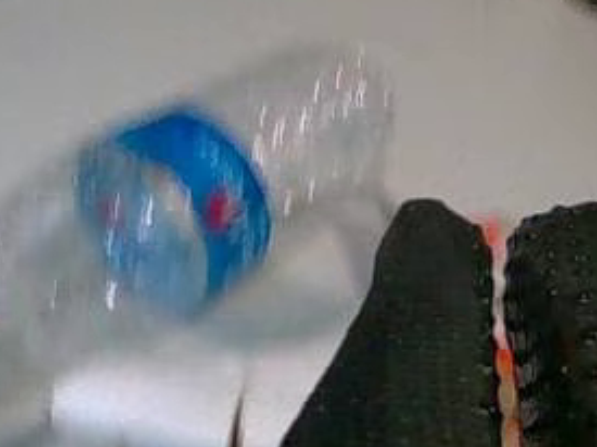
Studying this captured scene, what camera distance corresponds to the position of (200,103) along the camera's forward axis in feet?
0.781

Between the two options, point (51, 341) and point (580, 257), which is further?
point (51, 341)

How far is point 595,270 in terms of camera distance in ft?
0.256

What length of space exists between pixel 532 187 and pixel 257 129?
0.154 m

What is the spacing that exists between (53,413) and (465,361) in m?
0.129

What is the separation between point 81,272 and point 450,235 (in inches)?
5.58

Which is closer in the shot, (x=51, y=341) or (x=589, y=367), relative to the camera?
(x=589, y=367)

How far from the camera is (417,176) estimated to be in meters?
0.335

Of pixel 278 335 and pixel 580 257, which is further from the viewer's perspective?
pixel 278 335

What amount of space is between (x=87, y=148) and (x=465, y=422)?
0.178 metres

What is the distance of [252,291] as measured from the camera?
262 mm

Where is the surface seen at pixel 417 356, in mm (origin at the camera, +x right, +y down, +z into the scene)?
(9, 10, 68)

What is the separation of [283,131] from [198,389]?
81mm

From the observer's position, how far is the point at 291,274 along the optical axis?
272 mm

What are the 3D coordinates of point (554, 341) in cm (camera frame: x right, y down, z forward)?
(2.1, 1.0, 7.1)

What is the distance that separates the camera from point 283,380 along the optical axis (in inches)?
7.63

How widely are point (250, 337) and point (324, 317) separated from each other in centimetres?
2.4

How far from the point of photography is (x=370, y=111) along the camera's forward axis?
263mm

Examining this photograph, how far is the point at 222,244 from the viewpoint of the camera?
22.3cm

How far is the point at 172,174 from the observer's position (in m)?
0.216

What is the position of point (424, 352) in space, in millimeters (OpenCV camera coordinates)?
(10, 10, 68)
